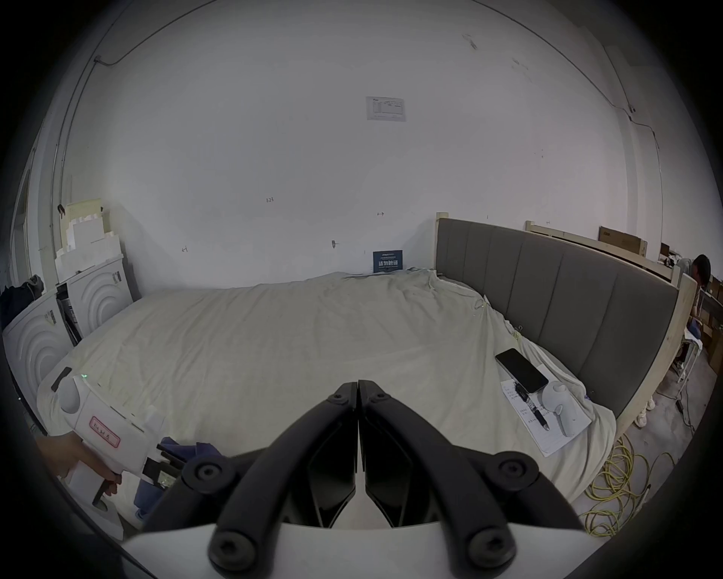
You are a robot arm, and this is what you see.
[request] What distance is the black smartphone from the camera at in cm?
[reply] 41.5 cm
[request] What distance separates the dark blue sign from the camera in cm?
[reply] 127.2 cm
